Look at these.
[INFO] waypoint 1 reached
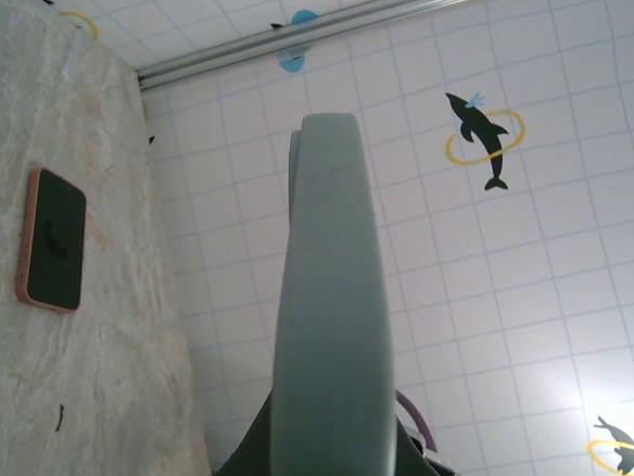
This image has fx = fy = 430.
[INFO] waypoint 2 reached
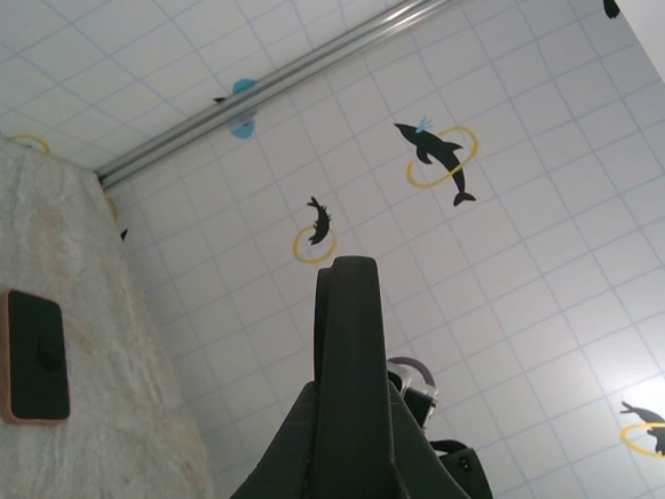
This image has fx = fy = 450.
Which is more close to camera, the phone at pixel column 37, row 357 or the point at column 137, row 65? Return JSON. {"value": "phone at pixel column 37, row 357"}
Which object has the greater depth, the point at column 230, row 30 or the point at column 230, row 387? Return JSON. {"value": "point at column 230, row 387"}
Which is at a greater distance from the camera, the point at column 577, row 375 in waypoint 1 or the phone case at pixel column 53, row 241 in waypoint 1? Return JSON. {"value": "point at column 577, row 375 in waypoint 1"}
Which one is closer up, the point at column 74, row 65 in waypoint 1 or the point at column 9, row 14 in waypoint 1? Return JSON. {"value": "point at column 9, row 14 in waypoint 1"}
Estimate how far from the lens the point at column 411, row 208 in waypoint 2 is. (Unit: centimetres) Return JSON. {"value_cm": 77.6}
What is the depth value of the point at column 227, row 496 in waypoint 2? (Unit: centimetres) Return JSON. {"value_cm": 73.6}
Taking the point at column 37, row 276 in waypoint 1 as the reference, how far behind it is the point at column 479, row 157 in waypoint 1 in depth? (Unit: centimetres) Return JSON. {"value_cm": 31.0}
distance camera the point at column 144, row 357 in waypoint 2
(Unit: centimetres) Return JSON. {"value_cm": 68.5}
